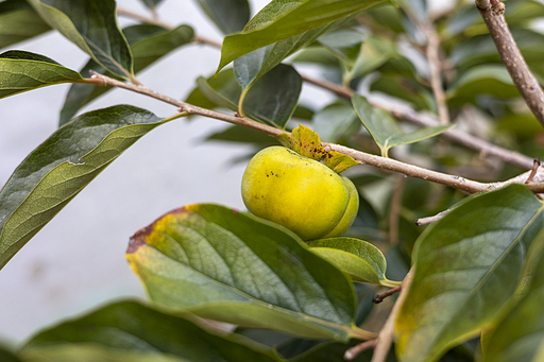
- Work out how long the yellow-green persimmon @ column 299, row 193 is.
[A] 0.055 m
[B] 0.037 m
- A
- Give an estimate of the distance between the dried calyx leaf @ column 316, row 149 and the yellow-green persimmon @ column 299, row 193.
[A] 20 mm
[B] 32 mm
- B
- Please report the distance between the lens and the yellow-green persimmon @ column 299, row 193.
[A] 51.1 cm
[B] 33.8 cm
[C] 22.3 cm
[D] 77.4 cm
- C
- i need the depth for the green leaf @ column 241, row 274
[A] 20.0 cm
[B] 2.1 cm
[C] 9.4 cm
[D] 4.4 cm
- A
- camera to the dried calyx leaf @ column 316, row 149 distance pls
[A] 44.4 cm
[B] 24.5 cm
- B
